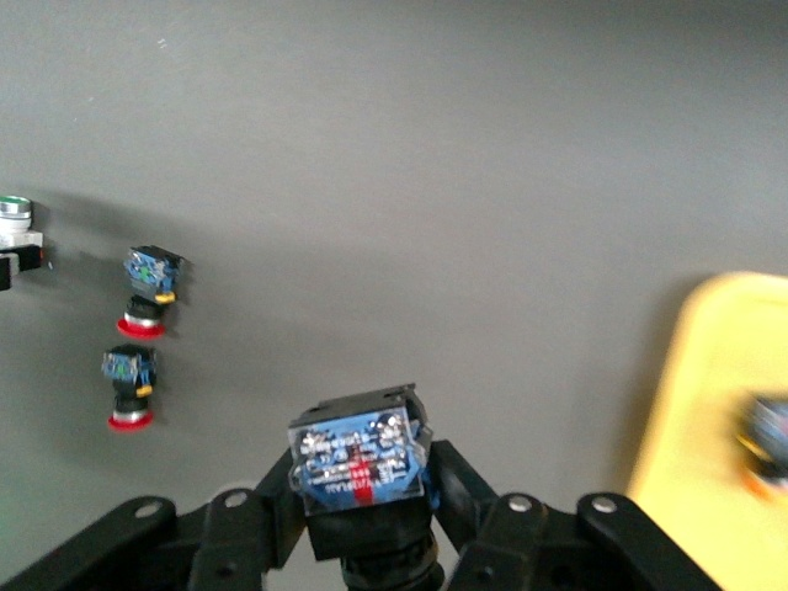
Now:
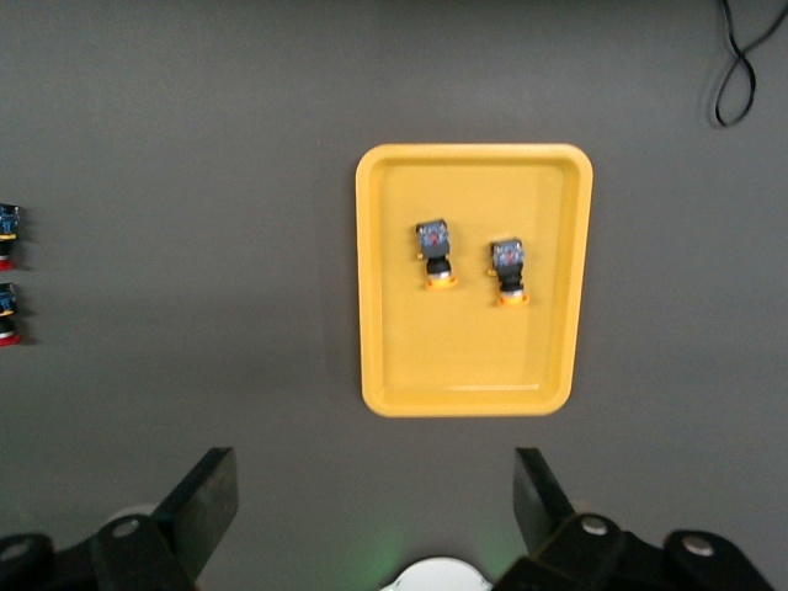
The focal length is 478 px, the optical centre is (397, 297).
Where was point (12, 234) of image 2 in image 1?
[172, 295]
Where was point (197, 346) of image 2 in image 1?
hidden
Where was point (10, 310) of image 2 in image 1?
[149, 386]
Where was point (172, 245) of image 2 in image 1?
[369, 345]
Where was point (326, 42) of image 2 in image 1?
[683, 94]
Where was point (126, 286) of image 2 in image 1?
[293, 383]
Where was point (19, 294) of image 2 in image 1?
[161, 365]
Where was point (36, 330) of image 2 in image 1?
[171, 411]
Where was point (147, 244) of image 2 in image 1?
[334, 336]
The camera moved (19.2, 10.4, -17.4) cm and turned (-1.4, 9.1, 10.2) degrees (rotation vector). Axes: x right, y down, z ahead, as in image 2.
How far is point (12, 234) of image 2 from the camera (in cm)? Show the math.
Same point in image 1: (172, 295)
Lens distortion: small
Without the rotation = (172, 295) rotated by (1.4, -9.1, -10.2) degrees = (74, 333)
Parallax in y = 333 − 234 = 99 px
Pixels from centre = 333 − 297 = 36 px
Depth = (focal length × move down − pixels from centre × move ahead) / parallax = (478 × 10.4 − 36 × (-17.4)) / 99 = (4971.2 − (-626.4)) / 99 = 5597.6 / 99 = 56.5 cm
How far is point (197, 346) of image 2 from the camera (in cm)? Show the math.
Same point in image 1: hidden, so can't triangulate
Estimated depth ≈ 61.6 cm
